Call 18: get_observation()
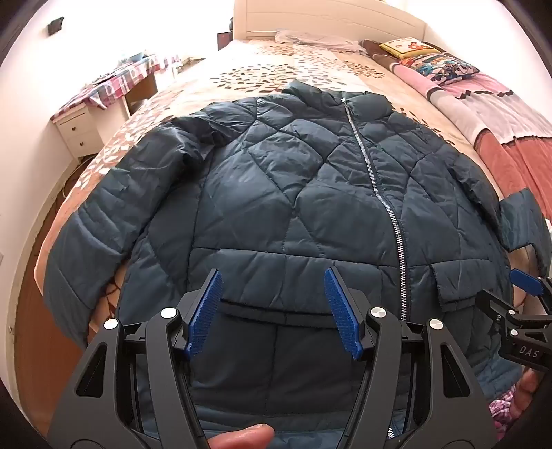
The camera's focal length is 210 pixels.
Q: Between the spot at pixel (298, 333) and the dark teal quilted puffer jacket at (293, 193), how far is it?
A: 13.5 centimetres or so.
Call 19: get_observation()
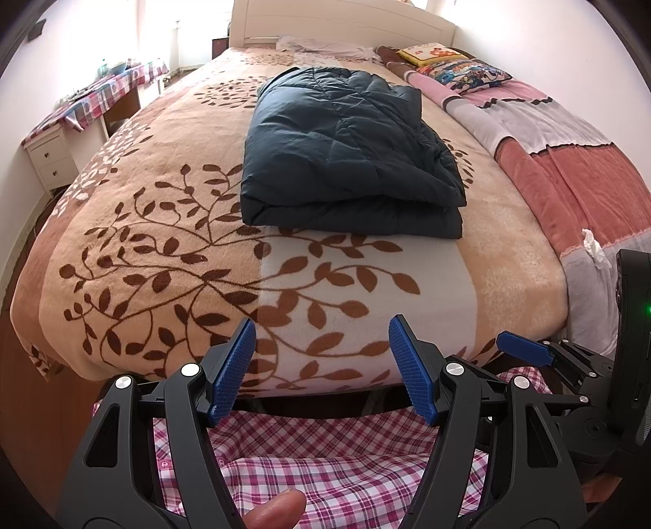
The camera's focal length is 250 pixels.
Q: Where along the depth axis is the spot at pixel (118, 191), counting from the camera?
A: Its depth is about 28.1 centimetres.
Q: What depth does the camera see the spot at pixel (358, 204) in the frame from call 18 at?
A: It's about 20.8 centimetres away.
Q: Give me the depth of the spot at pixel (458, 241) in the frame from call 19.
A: 31.4 centimetres from the camera.
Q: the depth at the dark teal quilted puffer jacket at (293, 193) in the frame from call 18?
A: It's roughly 21.6 centimetres from the lens.
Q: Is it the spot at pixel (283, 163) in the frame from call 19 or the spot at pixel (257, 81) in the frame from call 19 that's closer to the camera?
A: The spot at pixel (283, 163) in the frame from call 19 is closest.
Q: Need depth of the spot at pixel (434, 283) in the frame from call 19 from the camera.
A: 26.5 centimetres or so.
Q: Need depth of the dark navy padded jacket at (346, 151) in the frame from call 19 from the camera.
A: Maybe 22.5 centimetres.
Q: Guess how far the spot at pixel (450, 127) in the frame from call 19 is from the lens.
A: Maybe 62.2 centimetres.
